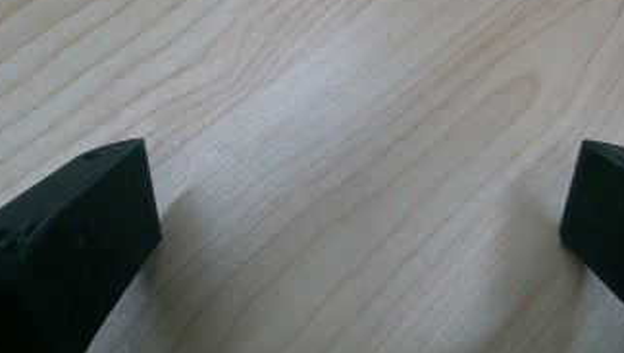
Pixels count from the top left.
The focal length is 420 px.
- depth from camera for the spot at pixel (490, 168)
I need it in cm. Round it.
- About 10 centimeters
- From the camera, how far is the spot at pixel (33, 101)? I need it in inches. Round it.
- About 4 inches
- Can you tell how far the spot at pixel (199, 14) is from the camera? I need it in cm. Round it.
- About 12 centimeters
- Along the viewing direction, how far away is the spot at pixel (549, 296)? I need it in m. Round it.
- About 0.09 meters
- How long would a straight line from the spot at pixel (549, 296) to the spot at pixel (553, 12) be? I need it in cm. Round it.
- About 8 centimeters
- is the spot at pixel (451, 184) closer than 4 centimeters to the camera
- No
